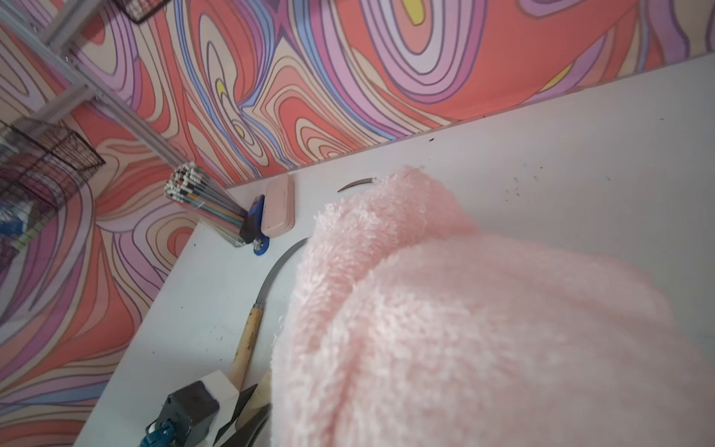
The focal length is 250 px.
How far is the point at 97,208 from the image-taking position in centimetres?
61.5

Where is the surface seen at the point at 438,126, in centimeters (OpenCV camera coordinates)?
(20.2, -19.6, 54.2)

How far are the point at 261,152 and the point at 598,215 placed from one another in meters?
0.697

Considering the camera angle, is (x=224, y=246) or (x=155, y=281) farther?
(x=155, y=281)

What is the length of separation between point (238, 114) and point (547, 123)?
644 millimetres

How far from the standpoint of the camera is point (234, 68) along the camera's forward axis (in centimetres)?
54.1

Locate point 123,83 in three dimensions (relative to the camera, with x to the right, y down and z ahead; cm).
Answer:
(-55.1, -32.5, 62.1)

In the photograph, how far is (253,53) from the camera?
509mm

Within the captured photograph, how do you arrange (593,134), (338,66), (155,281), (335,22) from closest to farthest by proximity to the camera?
(593,134), (335,22), (338,66), (155,281)

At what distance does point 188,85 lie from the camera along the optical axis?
59.1cm

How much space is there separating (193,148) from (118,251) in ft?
1.065

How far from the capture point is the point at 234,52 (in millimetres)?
516

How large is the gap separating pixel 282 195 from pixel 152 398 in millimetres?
436

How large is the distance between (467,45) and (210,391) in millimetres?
564

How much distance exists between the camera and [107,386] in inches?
21.14

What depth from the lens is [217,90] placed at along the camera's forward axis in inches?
23.15

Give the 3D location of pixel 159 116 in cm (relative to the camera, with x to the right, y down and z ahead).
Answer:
(-50.4, -27.1, 68.1)

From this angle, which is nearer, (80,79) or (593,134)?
(593,134)

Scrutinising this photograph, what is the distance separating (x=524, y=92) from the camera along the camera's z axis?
0.458 metres

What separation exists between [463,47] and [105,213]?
868mm

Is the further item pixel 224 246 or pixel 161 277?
pixel 161 277

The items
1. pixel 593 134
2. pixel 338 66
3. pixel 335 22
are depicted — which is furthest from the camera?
pixel 338 66

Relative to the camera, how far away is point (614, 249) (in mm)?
279
